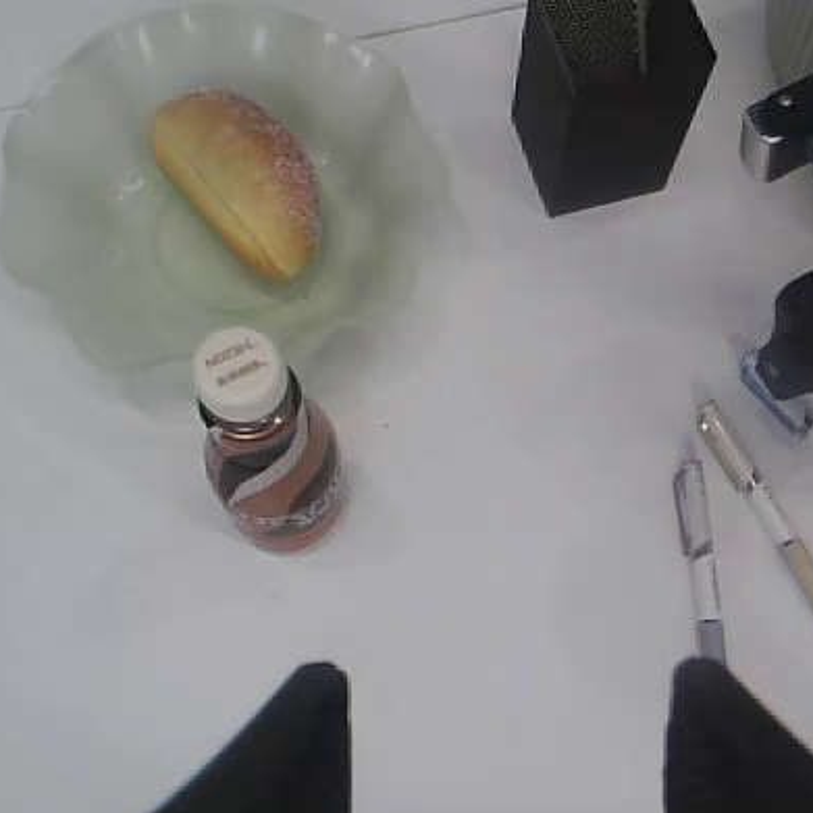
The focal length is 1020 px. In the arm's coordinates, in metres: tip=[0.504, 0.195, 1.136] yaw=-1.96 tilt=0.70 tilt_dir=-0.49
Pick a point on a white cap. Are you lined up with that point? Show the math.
White cap: pixel (242, 375)
Spot straight below the gripper: (430, 792)
Gap right in the image: about -0.073 m
Gap up in the image: about 0.136 m
Image right, in the arm's axes = (cos(yaw), sin(yaw)) = (cos(-1.96), sin(-1.96)) = (-0.379, -0.925)
Image up, in the arm's axes = (-sin(yaw), cos(yaw)) = (0.925, -0.379)
Move = gap right * image right + gap up * image up = -0.073 * (-0.379, -0.925) + 0.136 * (0.925, -0.379) = (0.153, 0.016) m
Goal = tip + move = (0.504, 0.195) + (0.153, 0.016) = (0.657, 0.211) m
Distance to move = sqrt(0.153^2 + 0.016^2) = 0.154 m
Lined up (within 0.02 m)? 0.154 >= 0.02, so no
